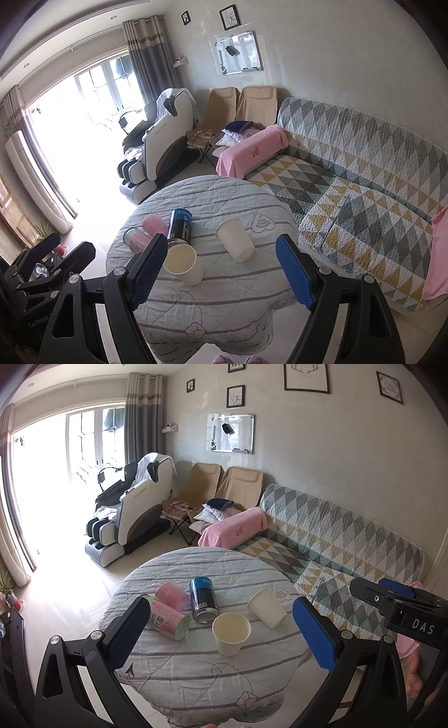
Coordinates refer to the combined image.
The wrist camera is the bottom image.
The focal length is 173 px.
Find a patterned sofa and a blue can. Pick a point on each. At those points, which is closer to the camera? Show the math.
Patterned sofa: pixel (336, 543), depth ≈ 109.7 cm
Blue can: pixel (203, 599), depth ≈ 39.4 cm
Depths: 39.4 < 109.7
Answer: blue can
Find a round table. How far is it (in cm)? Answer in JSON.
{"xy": [195, 680], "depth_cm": 27.1}
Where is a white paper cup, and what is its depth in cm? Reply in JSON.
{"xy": [231, 632], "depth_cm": 31.7}
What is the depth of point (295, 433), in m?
1.168
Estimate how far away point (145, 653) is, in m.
0.311
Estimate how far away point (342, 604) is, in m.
0.822
